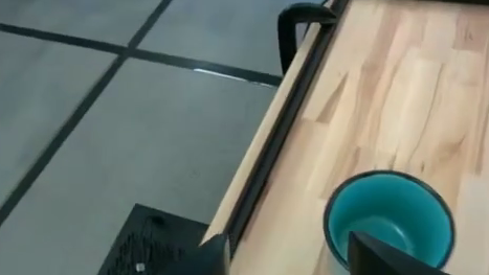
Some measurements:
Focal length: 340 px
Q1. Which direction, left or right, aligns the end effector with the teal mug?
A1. right

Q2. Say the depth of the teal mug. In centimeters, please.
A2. 36.6 centimetres

